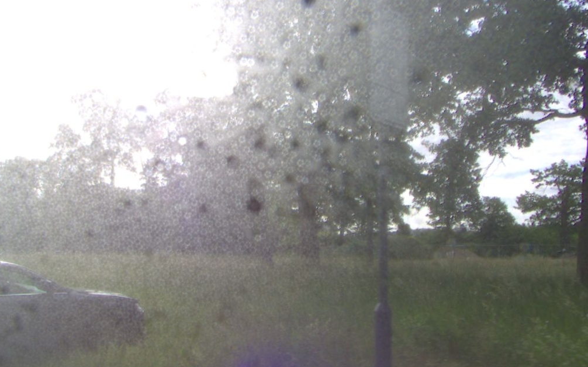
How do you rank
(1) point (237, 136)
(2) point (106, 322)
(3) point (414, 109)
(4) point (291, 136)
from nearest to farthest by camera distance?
(3) point (414, 109)
(2) point (106, 322)
(1) point (237, 136)
(4) point (291, 136)

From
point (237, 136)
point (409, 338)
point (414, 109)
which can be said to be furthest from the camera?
point (237, 136)

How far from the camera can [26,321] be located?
6546 mm

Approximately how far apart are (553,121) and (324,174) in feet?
54.4

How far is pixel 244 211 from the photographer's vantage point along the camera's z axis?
2767 cm

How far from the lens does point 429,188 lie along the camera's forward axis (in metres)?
19.5

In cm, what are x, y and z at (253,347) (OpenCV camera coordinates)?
(-38, 151, 538)

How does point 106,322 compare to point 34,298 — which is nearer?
point 34,298

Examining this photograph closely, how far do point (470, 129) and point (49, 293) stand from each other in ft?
46.2

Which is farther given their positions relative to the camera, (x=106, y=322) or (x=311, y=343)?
(x=106, y=322)

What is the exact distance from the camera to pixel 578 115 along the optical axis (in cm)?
1893

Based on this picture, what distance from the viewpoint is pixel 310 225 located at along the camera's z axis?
1396 inches

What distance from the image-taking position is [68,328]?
6958 millimetres

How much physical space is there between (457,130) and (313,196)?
13.5 meters

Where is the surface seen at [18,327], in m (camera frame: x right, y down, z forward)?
(-3.34, 1.65, 6.45)

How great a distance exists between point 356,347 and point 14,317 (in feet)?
13.5

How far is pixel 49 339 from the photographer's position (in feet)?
22.1

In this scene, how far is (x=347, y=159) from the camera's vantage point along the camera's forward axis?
126 ft

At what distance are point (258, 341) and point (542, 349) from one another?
2.42 meters

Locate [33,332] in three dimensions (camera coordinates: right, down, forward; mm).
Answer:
(-3223, 1758, 6613)

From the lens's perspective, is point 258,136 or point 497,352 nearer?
point 497,352

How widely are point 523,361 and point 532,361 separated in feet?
0.30

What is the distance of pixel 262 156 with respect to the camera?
2760cm
